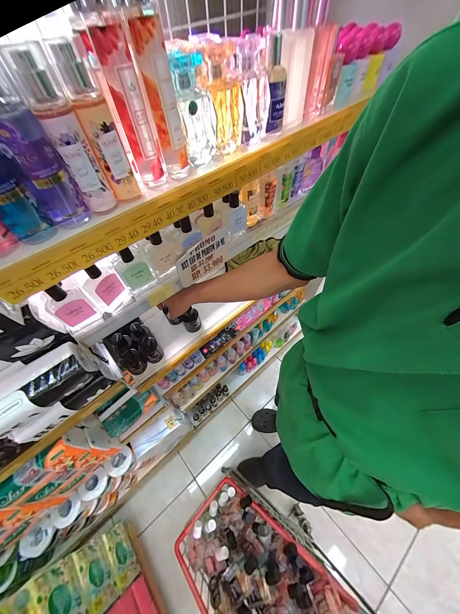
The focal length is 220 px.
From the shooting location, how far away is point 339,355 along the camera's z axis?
0.996 feet

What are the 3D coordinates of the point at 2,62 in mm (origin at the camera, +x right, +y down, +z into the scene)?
(-196, -209, 181)

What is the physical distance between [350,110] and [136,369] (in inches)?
29.11

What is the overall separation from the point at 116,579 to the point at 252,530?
58.7 cm

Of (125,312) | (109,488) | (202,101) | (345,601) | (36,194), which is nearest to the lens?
(36,194)

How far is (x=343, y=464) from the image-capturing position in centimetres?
34.5

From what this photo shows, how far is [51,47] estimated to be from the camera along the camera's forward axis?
0.202 metres

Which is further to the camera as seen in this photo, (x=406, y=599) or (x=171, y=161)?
(x=406, y=599)

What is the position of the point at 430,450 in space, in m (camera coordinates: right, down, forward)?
(0.204, 0.147, 0.229)

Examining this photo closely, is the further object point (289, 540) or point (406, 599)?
point (406, 599)

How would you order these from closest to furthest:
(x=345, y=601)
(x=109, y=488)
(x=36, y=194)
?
(x=36, y=194), (x=345, y=601), (x=109, y=488)

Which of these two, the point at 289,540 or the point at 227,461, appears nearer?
the point at 289,540

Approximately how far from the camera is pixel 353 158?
0.786 ft

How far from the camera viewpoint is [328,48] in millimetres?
381

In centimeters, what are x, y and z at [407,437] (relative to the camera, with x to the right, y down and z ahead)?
(19.5, 14.6, 24.7)

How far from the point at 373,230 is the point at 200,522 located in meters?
0.816

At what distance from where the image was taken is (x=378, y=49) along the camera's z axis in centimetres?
44.9

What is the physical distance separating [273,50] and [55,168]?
35.8 centimetres

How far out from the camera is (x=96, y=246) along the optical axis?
0.265 meters

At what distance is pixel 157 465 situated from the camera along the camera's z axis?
3.388 ft

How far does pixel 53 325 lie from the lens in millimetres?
371

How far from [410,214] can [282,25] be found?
0.392 m

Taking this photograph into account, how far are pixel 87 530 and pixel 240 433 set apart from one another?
77.3 centimetres
